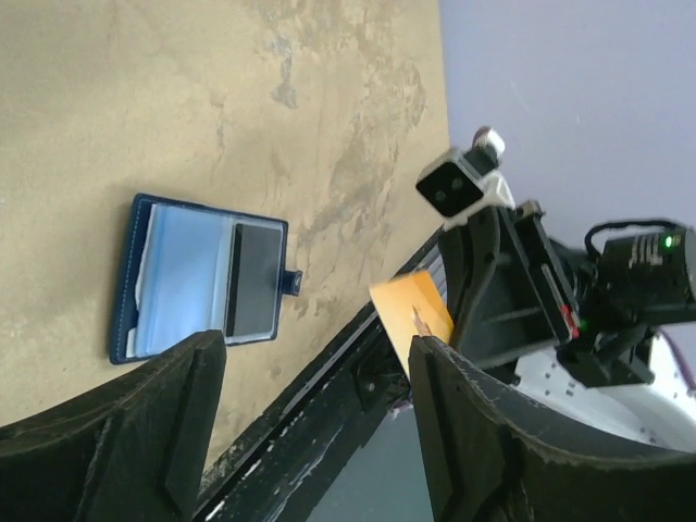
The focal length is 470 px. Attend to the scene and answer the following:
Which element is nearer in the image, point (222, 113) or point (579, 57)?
point (222, 113)

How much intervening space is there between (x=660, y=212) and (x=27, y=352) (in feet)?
2.360

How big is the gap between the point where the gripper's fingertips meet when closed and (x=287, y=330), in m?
0.288

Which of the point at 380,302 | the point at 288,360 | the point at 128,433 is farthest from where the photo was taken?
the point at 288,360

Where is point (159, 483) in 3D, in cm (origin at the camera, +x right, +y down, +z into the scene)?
(-3.8, 4.5, 9.3)

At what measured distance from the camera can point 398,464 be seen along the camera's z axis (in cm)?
66.1

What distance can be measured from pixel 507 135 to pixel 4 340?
2.175ft

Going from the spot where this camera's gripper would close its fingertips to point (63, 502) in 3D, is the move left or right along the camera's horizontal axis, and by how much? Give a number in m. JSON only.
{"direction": "left", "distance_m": 0.027}

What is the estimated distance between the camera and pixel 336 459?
51.5cm

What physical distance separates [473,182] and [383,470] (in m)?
0.432

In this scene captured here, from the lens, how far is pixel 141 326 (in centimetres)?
28.2

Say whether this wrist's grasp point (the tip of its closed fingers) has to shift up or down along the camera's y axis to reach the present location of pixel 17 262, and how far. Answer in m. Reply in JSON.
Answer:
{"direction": "up", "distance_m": 0.025}

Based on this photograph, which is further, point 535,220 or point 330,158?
point 330,158

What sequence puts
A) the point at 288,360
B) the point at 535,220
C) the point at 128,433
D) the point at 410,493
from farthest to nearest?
the point at 410,493 → the point at 288,360 → the point at 535,220 → the point at 128,433

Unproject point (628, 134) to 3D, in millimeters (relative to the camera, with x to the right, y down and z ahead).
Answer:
(367, -166, 615)

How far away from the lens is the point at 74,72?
24.9cm

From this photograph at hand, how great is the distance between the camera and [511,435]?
0.070m

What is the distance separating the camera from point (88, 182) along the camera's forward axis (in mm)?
261

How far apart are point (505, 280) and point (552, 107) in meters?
0.447

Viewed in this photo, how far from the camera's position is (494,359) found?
0.883ft

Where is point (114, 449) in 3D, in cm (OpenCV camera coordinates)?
(-3.7, 3.0, 7.3)

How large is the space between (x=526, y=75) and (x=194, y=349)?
0.667 metres

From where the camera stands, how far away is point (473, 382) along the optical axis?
3.88 inches

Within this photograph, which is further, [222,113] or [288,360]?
[288,360]

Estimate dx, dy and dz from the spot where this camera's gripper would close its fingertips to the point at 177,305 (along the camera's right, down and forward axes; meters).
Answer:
(-0.101, 0.003, 0.155)

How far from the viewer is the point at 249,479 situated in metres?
0.399

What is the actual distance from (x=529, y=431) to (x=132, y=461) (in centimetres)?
6.7
